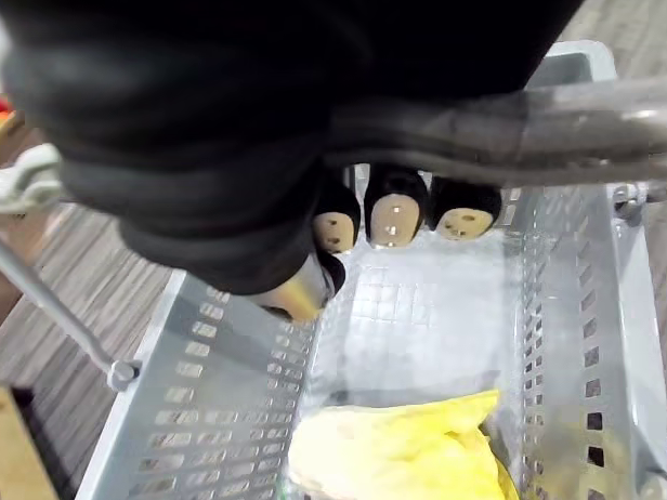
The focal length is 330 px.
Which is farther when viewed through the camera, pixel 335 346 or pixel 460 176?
pixel 335 346

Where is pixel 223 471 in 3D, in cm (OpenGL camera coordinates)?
(-8.7, -17.5, -25.1)

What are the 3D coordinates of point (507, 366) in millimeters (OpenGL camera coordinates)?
(164, -110, -308)

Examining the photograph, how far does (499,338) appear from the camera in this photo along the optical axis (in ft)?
1.058

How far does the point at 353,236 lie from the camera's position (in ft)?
0.319

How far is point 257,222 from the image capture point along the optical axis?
0.066 metres

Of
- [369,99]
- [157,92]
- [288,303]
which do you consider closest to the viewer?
[157,92]

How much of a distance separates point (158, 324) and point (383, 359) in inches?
9.01

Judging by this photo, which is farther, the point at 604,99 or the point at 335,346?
the point at 335,346

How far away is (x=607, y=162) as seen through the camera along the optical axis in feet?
0.204

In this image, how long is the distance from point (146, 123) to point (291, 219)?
32 mm

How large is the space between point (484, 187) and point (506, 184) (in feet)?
0.041

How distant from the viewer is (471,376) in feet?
1.031

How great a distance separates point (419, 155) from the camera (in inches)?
2.75

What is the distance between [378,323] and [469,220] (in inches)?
11.49

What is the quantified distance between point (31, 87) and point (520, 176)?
3.27 inches

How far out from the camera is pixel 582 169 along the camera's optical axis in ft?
0.211

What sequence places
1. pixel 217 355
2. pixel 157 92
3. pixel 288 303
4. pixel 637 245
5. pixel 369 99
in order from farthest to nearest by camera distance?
pixel 217 355
pixel 637 245
pixel 288 303
pixel 369 99
pixel 157 92

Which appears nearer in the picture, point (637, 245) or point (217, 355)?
point (637, 245)

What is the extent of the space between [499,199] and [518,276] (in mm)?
297

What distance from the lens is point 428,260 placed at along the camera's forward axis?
1.254 ft

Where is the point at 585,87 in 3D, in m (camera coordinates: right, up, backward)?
(0.047, 0.030, -0.062)

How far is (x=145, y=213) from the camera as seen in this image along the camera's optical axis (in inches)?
2.29
